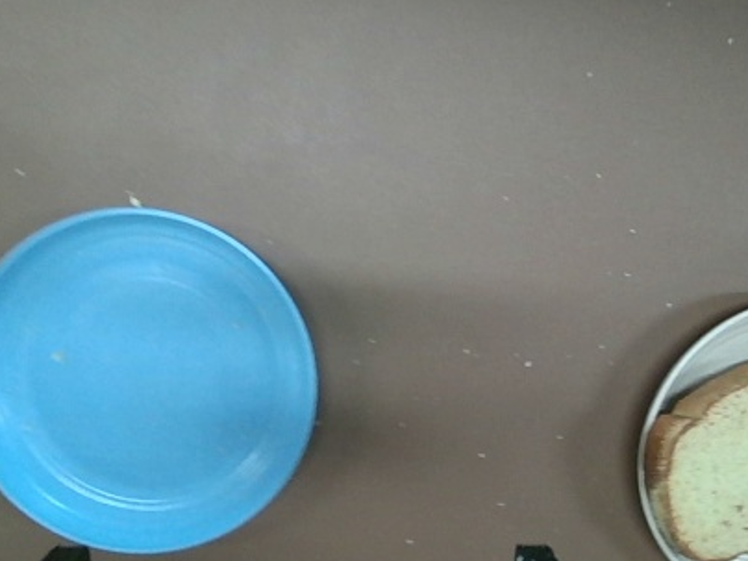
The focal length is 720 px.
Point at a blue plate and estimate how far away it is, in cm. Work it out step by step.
Position in the image: (136, 363)
Endpoints: (136, 210), (136, 552)
Size in pixels = 552 - 210 = 342 px
Real size ≈ 19.7 cm
Distance from the camera = focal length · real size / size in pixels = 720 · 19.7 / 342 = 41.5 cm
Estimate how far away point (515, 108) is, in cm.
41.8
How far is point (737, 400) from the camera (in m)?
0.415
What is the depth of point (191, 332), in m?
0.414
